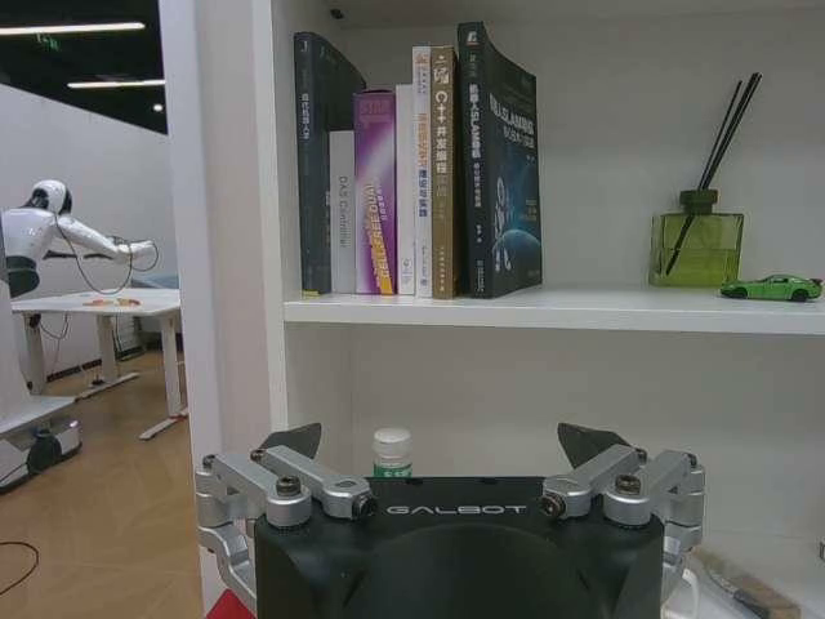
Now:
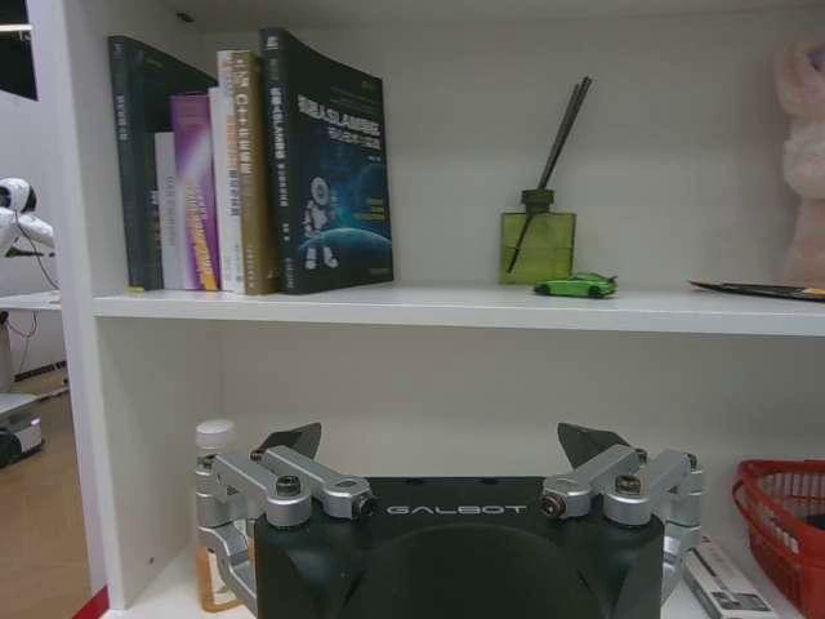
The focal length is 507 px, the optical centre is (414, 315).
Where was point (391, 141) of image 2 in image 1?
[541, 140]
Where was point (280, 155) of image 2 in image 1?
[476, 154]
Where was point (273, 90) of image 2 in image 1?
[472, 87]
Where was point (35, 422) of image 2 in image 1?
[73, 424]
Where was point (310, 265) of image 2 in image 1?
[497, 267]
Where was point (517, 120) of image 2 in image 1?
[674, 119]
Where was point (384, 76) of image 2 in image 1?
[536, 74]
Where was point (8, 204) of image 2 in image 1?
[46, 206]
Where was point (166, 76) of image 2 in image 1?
[337, 74]
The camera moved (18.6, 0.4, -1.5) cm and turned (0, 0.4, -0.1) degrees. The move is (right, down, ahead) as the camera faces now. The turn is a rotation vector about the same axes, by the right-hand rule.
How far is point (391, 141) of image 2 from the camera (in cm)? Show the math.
In image 1: (541, 140)
Lens distortion: small
Without the rotation = (541, 140) rotated by (0, -0.4, 0.1) degrees = (538, 141)
Disparity in x = 538 - 391 = 147 px
Pixels from centre = 538 - 414 = 124 px
Depth = (focal length * move right - pixels from centre * move ahead) / disparity = (507 * 18.6 - 124 * (-1.5)) / 147 = (9430.2 - (-186)) / 147 = 9616.2 / 147 = 65.4 cm
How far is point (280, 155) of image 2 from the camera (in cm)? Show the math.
In image 1: (476, 154)
Lens distortion: small
Without the rotation = (476, 154) rotated by (0, -0.4, 0.1) degrees = (473, 154)
Disparity in x = 473 - 280 = 193 px
Pixels from centre = 473 - 414 = 59 px
Depth = (focal length * move right - pixels from centre * move ahead) / disparity = (507 * 18.6 - 59 * (-1.5)) / 193 = (9430.2 - (-88.5)) / 193 = 9518.7 / 193 = 49.3 cm
